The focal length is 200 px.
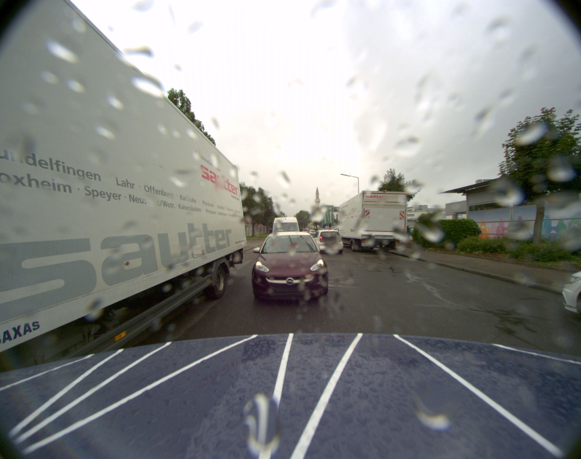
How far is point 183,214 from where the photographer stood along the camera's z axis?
3.24 metres

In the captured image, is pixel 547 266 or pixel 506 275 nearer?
pixel 506 275

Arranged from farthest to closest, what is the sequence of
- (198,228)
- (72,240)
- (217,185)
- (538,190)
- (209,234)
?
(538,190), (217,185), (209,234), (198,228), (72,240)

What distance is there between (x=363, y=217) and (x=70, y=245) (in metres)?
11.6

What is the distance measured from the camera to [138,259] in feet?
7.43

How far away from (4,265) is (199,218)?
260 cm

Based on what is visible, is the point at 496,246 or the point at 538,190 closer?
the point at 538,190

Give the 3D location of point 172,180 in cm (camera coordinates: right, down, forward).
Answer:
(-183, -79, 313)

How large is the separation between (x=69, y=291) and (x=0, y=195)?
753 millimetres

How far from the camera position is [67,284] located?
155cm

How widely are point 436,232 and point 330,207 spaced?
31.1 meters

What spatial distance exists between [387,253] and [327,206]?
114 feet

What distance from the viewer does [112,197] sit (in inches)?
79.7

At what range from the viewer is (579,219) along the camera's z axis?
11.6 meters

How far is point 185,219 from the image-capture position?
131 inches

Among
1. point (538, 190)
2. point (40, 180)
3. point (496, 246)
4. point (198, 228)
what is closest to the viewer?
point (40, 180)

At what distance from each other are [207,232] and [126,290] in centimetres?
214

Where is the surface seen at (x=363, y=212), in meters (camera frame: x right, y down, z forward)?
(4.09, -1.10, 11.62)

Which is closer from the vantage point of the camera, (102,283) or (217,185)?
(102,283)

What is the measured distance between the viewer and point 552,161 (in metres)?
7.89

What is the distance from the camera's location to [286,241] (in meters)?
5.66

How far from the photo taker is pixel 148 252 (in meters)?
2.44

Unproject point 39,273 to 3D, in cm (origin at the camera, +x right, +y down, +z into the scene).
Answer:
(-174, 29, 141)
